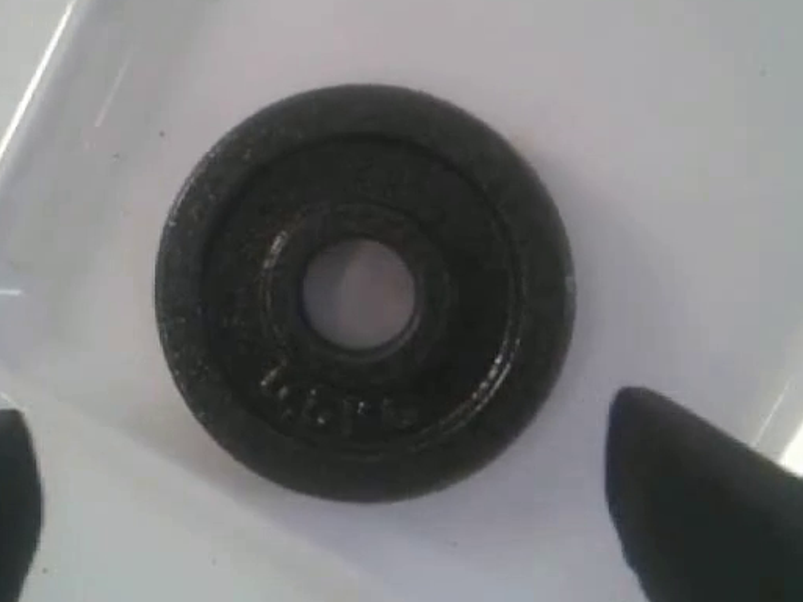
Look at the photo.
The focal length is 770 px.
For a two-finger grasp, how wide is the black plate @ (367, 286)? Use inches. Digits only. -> 3.6
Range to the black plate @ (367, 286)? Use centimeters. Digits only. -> 17.6
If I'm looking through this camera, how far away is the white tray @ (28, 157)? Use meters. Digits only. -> 0.185
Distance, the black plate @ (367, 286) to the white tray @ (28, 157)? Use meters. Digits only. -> 0.086
